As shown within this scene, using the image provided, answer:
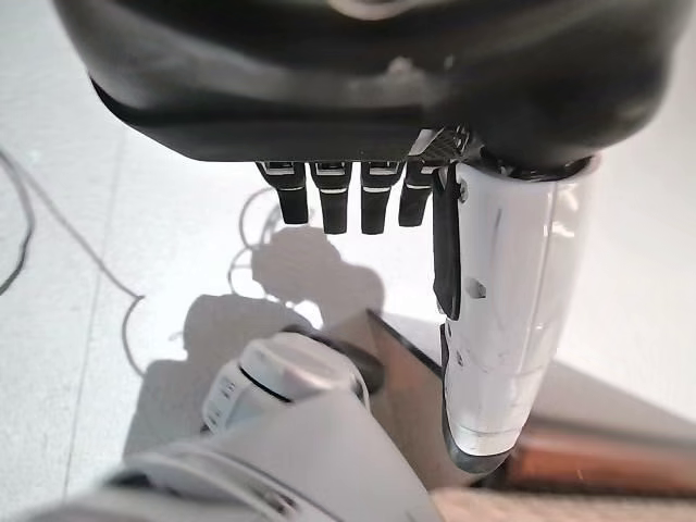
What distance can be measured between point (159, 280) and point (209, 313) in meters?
0.084

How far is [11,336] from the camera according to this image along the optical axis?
46.3 cm

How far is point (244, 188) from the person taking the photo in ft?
1.730

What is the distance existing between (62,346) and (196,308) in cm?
17.4

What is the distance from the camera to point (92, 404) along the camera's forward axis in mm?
476

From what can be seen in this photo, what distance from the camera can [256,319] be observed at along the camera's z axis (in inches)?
20.64

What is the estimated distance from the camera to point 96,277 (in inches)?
19.15

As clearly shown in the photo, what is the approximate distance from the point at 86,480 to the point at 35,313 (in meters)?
0.233

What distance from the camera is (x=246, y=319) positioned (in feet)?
1.712

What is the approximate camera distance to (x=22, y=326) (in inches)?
18.35

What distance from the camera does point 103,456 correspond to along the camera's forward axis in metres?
0.474

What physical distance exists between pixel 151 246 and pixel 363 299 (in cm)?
31.8

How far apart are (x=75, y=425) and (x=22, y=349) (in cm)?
12.3

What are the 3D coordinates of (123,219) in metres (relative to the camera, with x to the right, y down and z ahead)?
(-0.329, -0.051, 0.497)

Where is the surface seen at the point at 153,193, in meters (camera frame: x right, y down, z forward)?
(-0.291, -0.089, 0.505)

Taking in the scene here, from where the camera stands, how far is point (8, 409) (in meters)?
0.457

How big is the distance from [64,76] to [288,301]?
443mm

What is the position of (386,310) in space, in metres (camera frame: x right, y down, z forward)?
(0.046, 0.088, 0.564)
